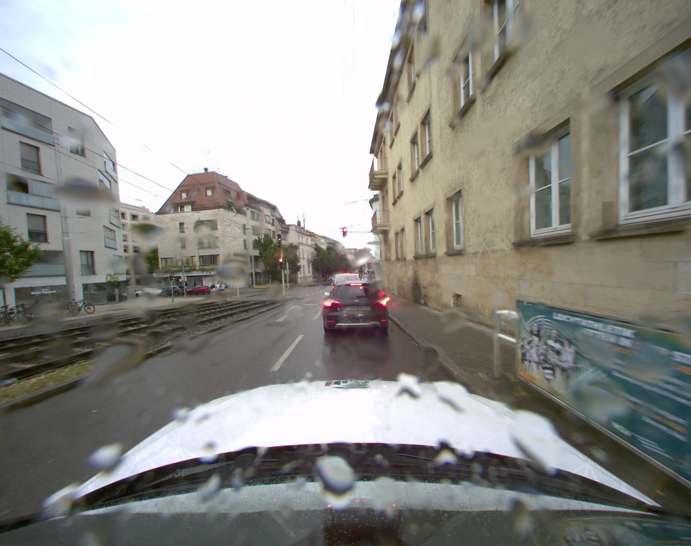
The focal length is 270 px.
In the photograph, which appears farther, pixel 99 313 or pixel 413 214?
pixel 99 313

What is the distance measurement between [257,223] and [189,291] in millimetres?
21852

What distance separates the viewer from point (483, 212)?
6804 millimetres

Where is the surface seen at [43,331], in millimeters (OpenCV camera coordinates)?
(-11528, 2212, 10290)

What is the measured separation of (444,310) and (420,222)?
169 inches

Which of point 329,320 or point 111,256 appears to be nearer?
point 329,320

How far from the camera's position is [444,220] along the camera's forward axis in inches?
371

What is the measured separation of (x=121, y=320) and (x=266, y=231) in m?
52.7

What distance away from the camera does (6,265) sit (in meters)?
14.6

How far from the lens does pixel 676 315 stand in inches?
115

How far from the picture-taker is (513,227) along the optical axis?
18.4 ft

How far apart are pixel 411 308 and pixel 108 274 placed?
32.5 m

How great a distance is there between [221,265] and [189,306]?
32483mm

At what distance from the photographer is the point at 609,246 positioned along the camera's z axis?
360 cm

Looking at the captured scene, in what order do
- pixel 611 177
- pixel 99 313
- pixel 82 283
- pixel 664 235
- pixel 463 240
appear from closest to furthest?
pixel 664 235 → pixel 611 177 → pixel 463 240 → pixel 99 313 → pixel 82 283

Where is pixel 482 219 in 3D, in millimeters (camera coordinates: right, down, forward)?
(3424, -1320, 6846)

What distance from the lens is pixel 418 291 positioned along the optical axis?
13343 millimetres

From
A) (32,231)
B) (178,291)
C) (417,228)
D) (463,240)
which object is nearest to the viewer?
(463,240)

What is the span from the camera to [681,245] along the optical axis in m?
2.84

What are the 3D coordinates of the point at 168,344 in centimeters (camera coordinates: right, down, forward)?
(-427, 170, 650)

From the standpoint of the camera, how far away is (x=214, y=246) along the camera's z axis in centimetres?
4956

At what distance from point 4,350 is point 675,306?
1330cm

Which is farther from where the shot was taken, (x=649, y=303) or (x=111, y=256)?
(x=111, y=256)
